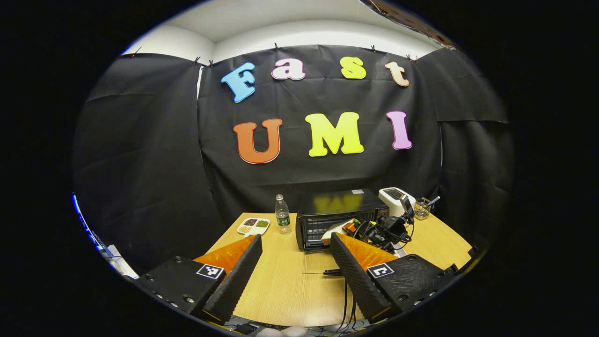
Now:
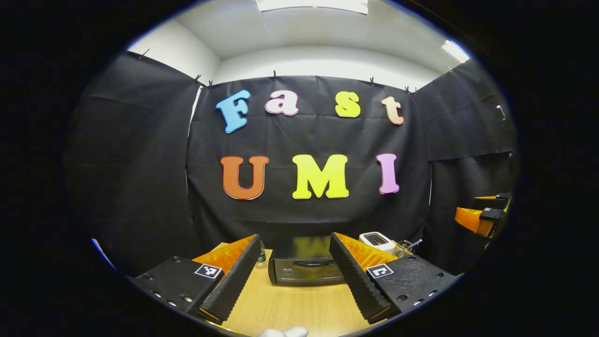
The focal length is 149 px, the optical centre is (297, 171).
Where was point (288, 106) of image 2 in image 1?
[294, 72]
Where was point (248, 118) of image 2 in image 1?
[256, 86]
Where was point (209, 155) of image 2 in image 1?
[221, 126]
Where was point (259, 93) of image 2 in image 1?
[263, 64]
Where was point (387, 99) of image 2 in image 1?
[391, 64]
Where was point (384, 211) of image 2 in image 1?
[400, 167]
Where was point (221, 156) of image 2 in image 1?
[233, 125]
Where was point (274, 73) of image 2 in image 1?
[275, 45]
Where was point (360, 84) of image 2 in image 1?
[362, 51]
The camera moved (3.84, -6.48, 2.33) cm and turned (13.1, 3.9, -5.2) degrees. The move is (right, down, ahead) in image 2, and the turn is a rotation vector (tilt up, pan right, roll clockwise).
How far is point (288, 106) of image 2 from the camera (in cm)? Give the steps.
In image 1: (294, 72)
Lens distortion: too large to triangulate
Depth by eye ≈ 88.8 cm
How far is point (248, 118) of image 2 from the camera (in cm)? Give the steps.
In image 1: (256, 86)
Lens distortion: too large to triangulate
Depth by eye ≈ 87.3 cm
